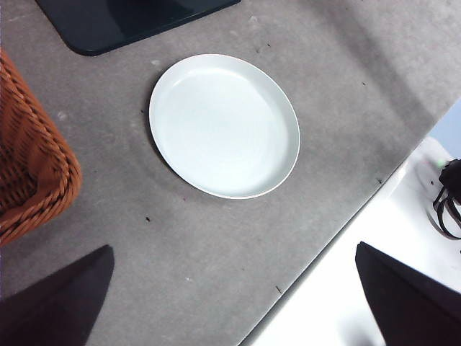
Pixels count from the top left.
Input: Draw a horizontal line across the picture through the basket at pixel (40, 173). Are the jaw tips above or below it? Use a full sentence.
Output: The jaw tips appear below the basket at pixel (40, 173) in the picture.
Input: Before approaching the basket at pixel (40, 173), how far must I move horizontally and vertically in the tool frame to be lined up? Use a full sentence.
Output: Move the gripper 17 centimetres to the left and 3 centimetres down.
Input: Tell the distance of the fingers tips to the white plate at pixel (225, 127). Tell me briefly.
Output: Roughly 29 centimetres.
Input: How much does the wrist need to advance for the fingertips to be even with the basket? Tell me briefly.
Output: Estimated 16 centimetres.
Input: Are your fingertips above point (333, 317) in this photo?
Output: Yes.
